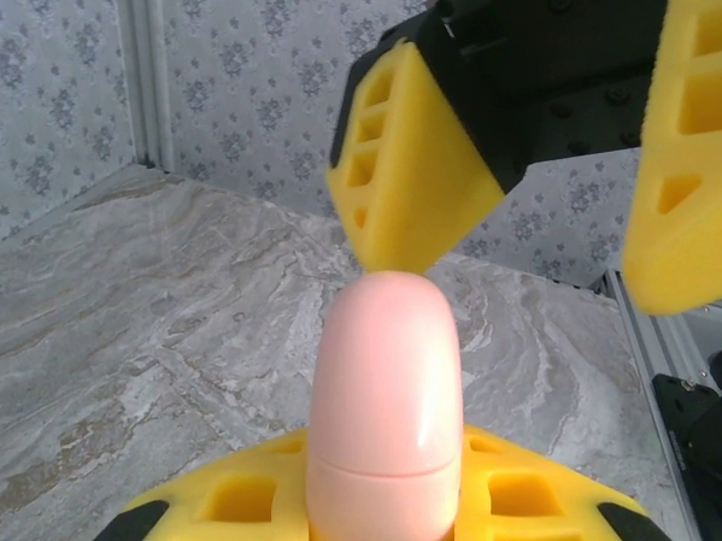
Please report the distance between the lens and the pink charging case near x=383, y=397.
1: 59mm 2: 99mm 3: 281mm 4: 167mm
1: 59mm
What's the depth of the surface at x=3, y=28 in this frame?
1: 297mm 2: 486mm
2: 486mm
Need depth of the surface at x=423, y=45 from the camera.
1: 59mm 2: 124mm 3: 262mm 4: 28mm
2: 124mm
depth from camera for the surface at x=321, y=269
1: 575mm 2: 354mm 3: 135mm 4: 218mm
1: 575mm
